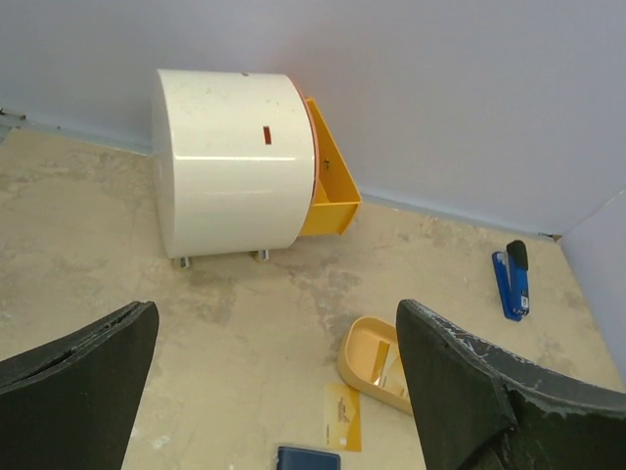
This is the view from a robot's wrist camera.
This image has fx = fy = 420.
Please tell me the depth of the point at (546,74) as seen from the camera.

66.4 cm

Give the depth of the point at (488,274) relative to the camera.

82.0 cm

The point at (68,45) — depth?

60.0 cm

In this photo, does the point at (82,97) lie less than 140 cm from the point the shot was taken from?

yep

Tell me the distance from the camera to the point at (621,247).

85.4 cm

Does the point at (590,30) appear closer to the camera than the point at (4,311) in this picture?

nope

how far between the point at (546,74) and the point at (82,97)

73.8 cm

